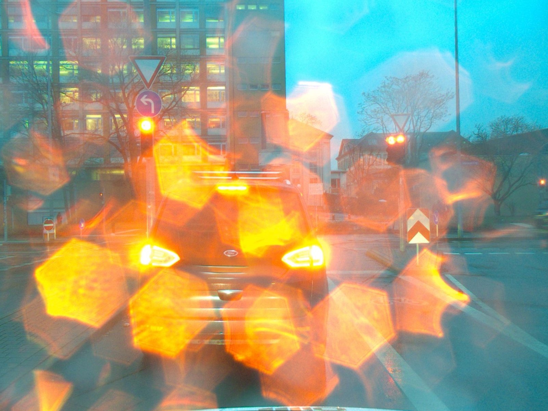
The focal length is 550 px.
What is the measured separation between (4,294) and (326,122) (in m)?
19.8

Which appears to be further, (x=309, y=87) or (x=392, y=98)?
(x=309, y=87)

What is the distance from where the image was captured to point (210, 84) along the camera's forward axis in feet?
41.6

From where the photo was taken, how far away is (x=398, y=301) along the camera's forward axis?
12.4 m

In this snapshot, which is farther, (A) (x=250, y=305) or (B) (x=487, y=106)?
(B) (x=487, y=106)

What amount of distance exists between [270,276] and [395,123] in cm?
1163

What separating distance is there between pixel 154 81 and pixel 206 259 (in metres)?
8.67

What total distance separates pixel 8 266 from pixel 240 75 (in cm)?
1999

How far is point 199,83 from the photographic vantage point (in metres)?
12.7

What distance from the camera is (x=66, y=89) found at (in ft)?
39.5

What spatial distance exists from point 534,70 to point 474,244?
374 cm

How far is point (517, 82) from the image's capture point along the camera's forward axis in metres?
11.8

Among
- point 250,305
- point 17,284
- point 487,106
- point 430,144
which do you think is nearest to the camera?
point 250,305

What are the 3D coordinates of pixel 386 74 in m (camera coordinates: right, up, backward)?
(3.12, 3.48, -15.39)

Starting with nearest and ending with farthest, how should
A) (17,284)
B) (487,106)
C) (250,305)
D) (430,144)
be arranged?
(250,305)
(487,106)
(430,144)
(17,284)

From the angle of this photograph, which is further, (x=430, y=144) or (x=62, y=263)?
(x=62, y=263)

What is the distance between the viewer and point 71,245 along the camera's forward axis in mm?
28661

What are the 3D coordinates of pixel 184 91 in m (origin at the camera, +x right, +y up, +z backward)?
(-2.05, 2.50, -12.65)

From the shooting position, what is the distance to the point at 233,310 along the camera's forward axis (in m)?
4.64

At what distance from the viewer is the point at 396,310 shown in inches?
485

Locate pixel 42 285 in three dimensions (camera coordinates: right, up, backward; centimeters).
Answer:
(-1169, -384, -2795)

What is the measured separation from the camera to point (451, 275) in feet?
40.0

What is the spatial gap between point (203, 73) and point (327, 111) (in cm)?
441
